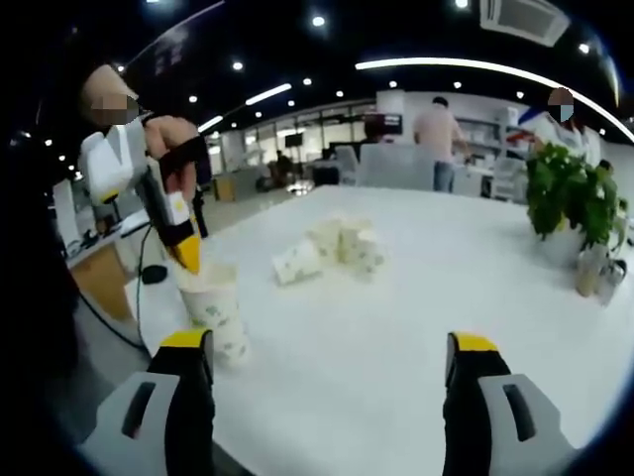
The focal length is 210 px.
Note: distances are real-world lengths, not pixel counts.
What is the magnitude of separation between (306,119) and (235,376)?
245.36 inches

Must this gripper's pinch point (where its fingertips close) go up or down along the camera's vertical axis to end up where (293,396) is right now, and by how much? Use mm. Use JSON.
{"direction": "down", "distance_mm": 115}

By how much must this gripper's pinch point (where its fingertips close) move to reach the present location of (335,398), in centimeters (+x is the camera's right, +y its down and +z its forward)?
(-0.3, 11.2, 5.1)

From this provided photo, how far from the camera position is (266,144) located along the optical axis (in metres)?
5.624

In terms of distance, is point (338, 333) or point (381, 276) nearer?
point (338, 333)

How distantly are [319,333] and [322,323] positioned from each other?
0.019 m

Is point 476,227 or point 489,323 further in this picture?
point 476,227

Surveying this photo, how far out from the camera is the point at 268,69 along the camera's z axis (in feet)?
9.905

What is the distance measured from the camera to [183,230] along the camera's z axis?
0.580 feet

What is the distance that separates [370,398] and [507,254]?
0.473 metres

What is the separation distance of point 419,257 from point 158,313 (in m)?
0.566

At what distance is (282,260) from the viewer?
372 mm

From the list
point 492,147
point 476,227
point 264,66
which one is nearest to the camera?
point 476,227

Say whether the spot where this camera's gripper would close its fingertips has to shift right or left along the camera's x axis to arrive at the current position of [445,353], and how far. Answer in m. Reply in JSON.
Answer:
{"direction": "right", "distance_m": 0.137}

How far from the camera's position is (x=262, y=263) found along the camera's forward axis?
0.468 meters

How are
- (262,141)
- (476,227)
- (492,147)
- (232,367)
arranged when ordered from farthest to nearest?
(262,141), (492,147), (476,227), (232,367)

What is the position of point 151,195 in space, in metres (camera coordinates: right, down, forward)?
(-0.177, -0.046, 0.151)

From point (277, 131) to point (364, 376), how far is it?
6486 mm

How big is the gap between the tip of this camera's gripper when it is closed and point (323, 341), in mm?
152

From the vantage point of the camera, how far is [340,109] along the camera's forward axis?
16.057 ft

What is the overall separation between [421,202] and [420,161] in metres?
0.365

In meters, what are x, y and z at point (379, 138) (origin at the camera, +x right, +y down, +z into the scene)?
(0.762, -1.498, 2.732)

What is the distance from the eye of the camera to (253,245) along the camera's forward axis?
567 millimetres

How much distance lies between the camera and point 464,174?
2206 millimetres

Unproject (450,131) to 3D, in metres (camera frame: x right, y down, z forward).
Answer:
(1.341, -1.202, 1.782)

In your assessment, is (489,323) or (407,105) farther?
(407,105)

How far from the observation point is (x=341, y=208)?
0.809 m
